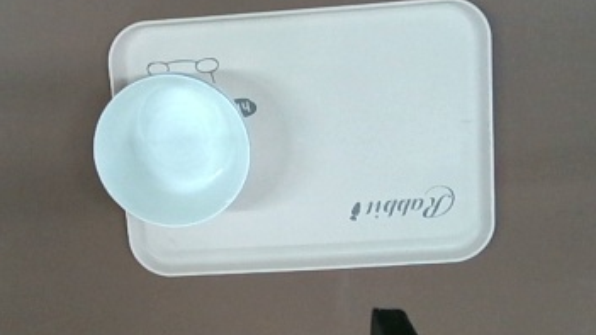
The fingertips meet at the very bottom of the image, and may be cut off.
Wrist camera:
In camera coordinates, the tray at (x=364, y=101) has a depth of 539 millimeters.
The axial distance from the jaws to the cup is 376 millimeters.
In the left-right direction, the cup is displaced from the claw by 30 millimeters left.
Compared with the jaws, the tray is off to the right.
